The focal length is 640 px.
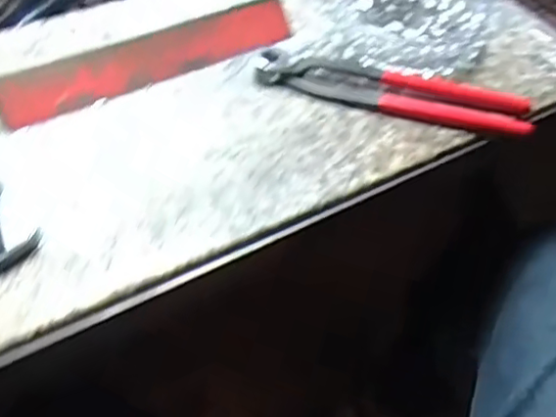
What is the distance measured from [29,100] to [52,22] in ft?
0.314

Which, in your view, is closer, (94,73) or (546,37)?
(94,73)

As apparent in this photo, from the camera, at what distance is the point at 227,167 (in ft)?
1.366

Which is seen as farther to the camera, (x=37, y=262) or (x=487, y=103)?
(x=487, y=103)

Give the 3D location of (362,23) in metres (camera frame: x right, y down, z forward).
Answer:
(0.063, -0.138, 0.482)

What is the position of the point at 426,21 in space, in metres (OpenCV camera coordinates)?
(0.118, -0.150, 0.521)

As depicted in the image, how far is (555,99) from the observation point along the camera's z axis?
19.64 inches

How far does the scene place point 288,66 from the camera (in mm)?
471

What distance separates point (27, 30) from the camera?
486 millimetres

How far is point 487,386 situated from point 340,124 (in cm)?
26.3

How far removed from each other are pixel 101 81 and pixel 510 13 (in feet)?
1.152

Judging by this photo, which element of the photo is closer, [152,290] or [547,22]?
[152,290]

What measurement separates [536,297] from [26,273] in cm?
41.6

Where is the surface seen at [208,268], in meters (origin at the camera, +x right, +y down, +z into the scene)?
(-0.040, 0.035, 0.369)

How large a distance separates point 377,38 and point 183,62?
0.486 feet

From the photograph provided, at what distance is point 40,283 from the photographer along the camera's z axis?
342 millimetres

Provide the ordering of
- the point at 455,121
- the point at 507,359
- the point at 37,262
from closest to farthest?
the point at 37,262, the point at 455,121, the point at 507,359

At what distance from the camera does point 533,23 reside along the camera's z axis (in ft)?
1.833

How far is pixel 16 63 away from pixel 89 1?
109 millimetres

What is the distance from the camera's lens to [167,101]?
17.54 inches

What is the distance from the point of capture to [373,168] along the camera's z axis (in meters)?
0.431

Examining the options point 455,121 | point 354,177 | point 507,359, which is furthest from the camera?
point 507,359

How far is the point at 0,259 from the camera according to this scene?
1.136 feet
